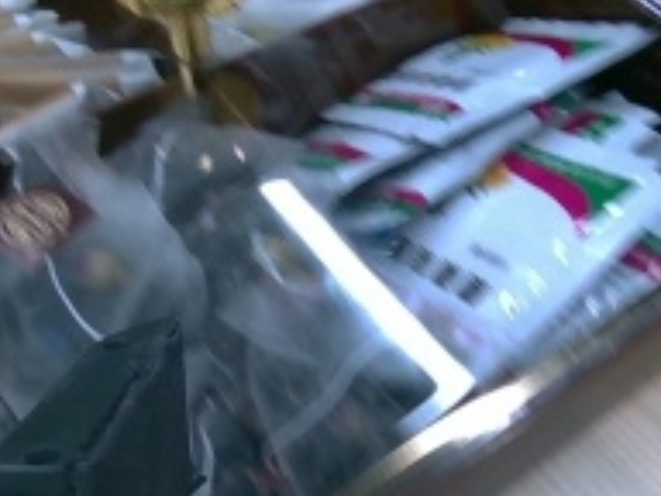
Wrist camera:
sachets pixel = 518,191
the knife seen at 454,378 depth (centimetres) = Not in the image
